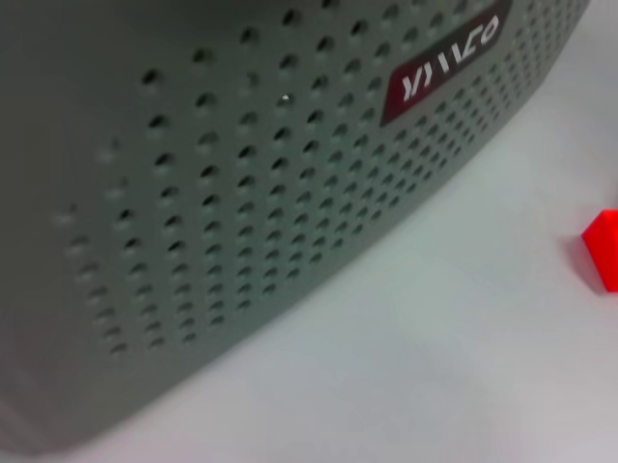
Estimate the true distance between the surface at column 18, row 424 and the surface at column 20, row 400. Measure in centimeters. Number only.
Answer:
1.7
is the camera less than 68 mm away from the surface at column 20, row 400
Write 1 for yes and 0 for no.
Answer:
0
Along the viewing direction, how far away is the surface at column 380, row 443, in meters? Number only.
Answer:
0.211
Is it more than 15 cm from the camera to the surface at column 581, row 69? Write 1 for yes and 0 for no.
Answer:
1
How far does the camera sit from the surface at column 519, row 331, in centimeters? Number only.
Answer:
24.3
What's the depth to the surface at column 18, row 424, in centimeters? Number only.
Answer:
16.0
